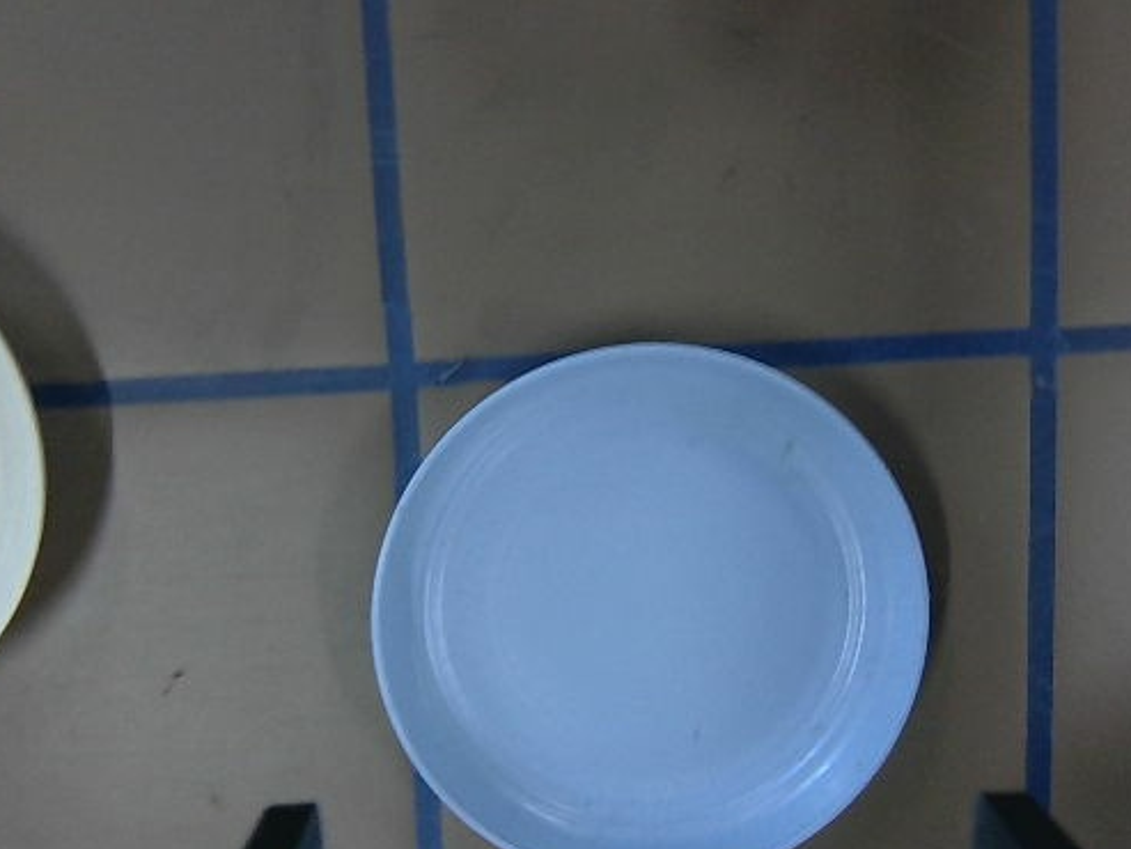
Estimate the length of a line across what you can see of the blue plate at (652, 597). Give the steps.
Physical size ≈ 20.3 cm
Opposite edges: (375, 616), (927, 616)
Apparent size = 927 − 375 = 552 px
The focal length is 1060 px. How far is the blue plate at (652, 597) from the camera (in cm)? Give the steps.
Depth = focal length × physical size / apparent size = 1060 × 20.3 / 552 = 39.0 cm
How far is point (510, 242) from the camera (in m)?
0.394
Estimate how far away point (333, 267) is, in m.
0.395
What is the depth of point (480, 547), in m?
0.400
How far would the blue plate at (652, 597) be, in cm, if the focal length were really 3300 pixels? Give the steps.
Depth = focal length × physical size / apparent size = 3300 × 20.3 / 552 = 121.4 cm
